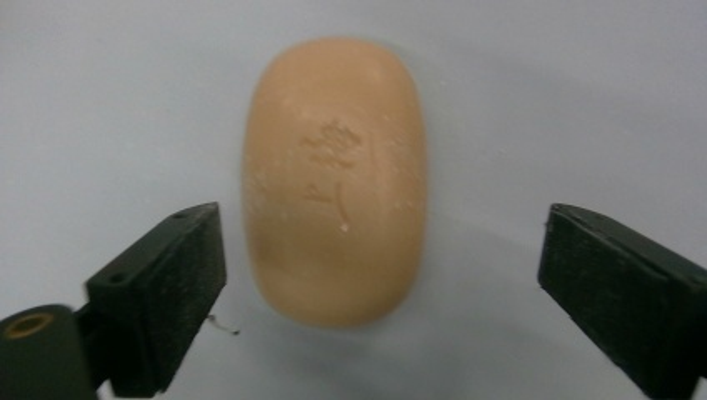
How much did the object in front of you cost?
Can't tell from the photo.

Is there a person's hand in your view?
No, there isn't.

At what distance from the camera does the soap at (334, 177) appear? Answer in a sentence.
It's 10.4 cm away.

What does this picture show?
An orange-tan bar of soap with worn engraved markings lies on a pale surface, with two dark gripper jaws on either side.

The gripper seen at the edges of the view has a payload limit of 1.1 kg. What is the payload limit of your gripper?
My gripper's payload limit is 1.1 kg.

